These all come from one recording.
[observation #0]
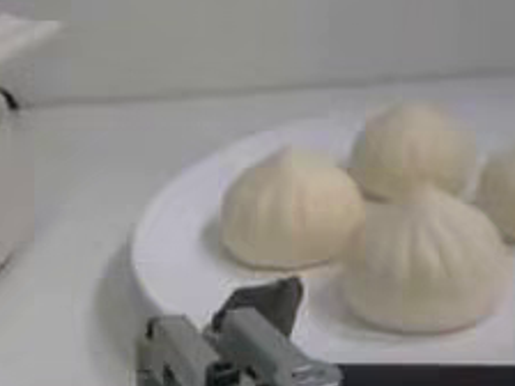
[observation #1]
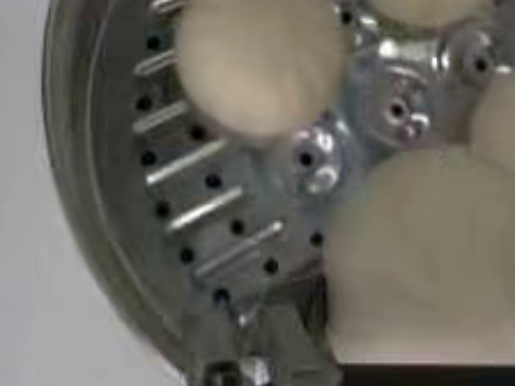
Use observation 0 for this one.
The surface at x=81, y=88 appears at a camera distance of 78 centimetres.
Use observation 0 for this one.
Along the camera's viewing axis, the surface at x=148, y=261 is 39 centimetres out.
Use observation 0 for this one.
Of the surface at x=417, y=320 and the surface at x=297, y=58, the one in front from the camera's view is the surface at x=417, y=320.
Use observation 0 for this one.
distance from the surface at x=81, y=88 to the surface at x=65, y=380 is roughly 46 centimetres
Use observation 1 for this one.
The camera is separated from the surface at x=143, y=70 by 35 centimetres.
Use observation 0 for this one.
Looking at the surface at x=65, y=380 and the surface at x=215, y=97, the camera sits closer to the surface at x=65, y=380.
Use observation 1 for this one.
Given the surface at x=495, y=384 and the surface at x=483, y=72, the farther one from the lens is the surface at x=483, y=72.
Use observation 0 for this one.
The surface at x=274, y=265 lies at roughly 40 centimetres from the camera.
